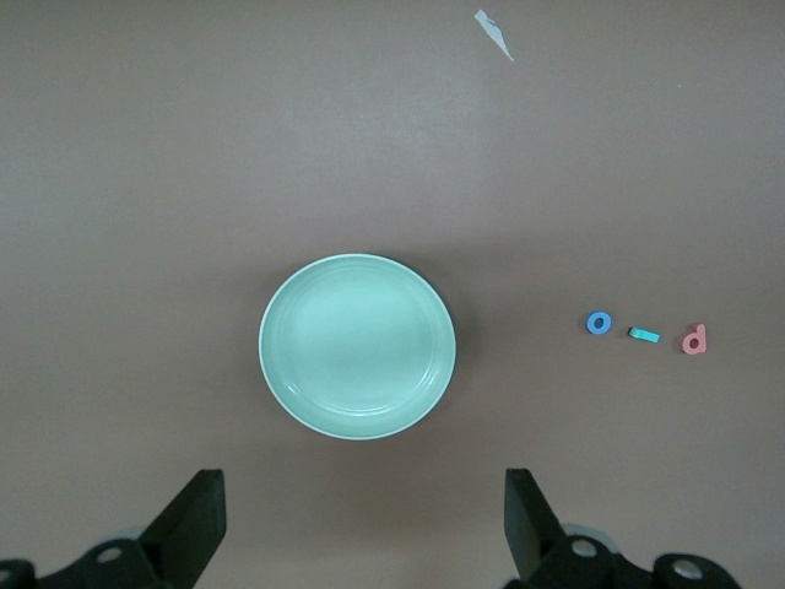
Query: Figure out the distance from the fingertips to the mint-green plate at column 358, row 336. Give it in centimetres. Roughly is fine. Reply in plain English.
Result: Close to 34 cm.
